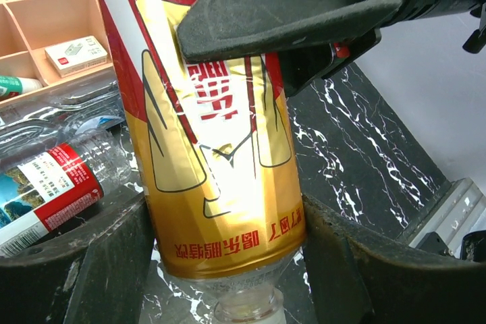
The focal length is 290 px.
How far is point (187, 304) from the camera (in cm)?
29.5
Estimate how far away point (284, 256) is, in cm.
11.3
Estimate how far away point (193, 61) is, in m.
0.104
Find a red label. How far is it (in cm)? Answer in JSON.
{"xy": [71, 202], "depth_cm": 24.7}
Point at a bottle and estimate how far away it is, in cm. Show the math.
Location: (21, 204)
Opposite edges: (17, 166), (49, 231)
Apparent size = √((49 - 17)² + (231 - 166)²) = 72 px
True size ≈ 5.9 cm
Depth = focal length × true size / apparent size = 290 × 5.9 / 72 = 23.8 cm
